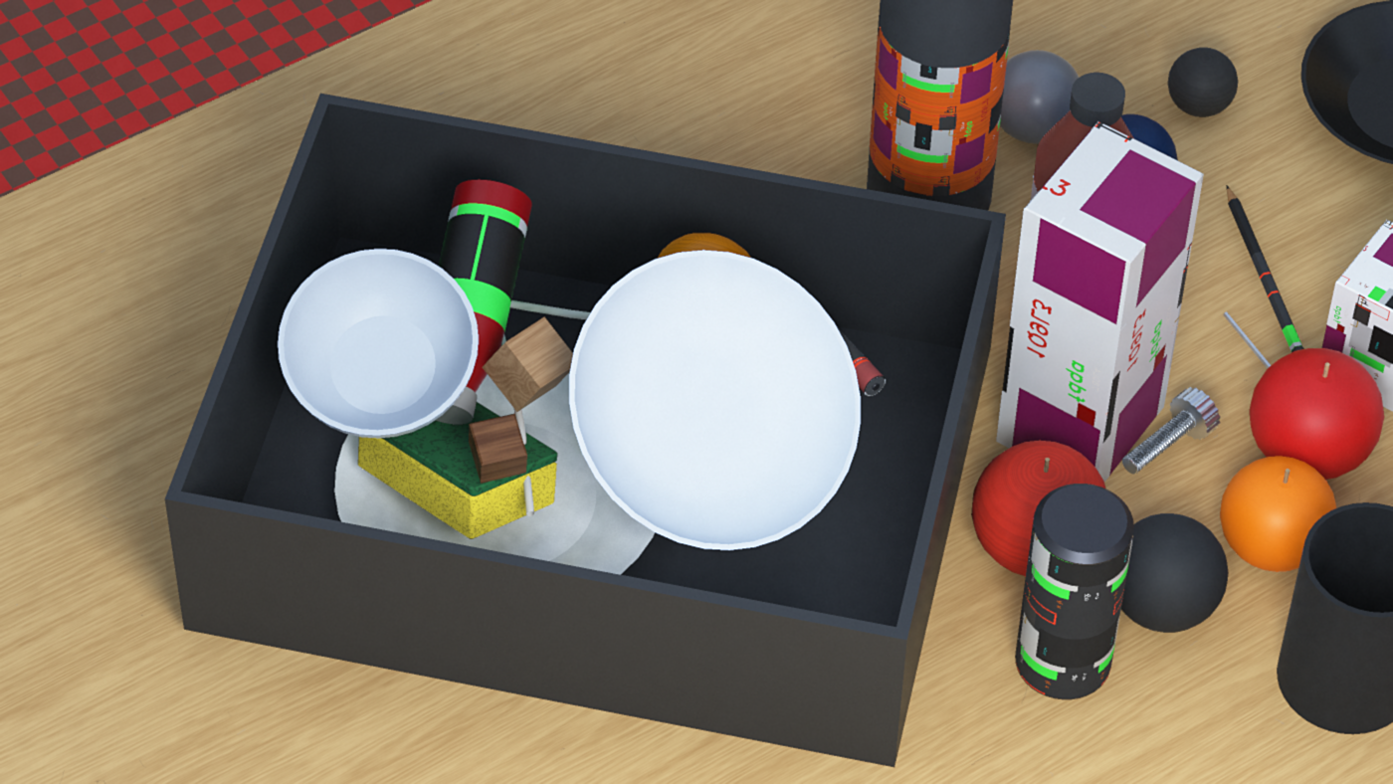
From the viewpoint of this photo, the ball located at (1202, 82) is 8.0 feet away.
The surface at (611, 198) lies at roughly 7.6 feet from the camera.
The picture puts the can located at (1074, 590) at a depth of 7.0 feet.
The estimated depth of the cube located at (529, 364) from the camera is 7.2 feet.
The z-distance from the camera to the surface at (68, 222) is 7.9 feet.
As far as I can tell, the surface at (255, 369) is 7.4 feet from the camera.
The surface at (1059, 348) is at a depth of 7.3 feet.
